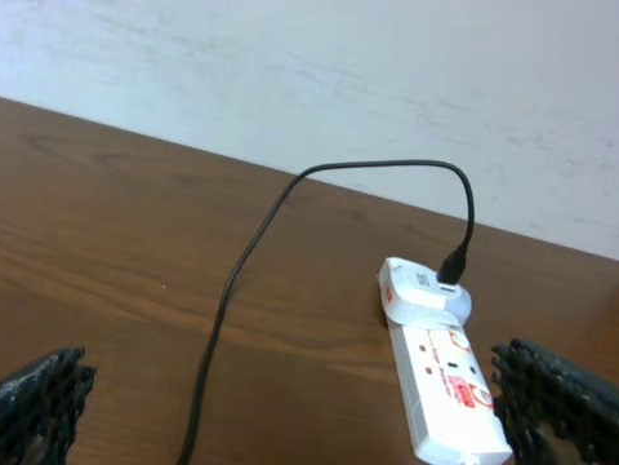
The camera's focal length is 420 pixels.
### The white adapter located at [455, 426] within 92 millimetres of the fingers' ends? (yes/no)
no

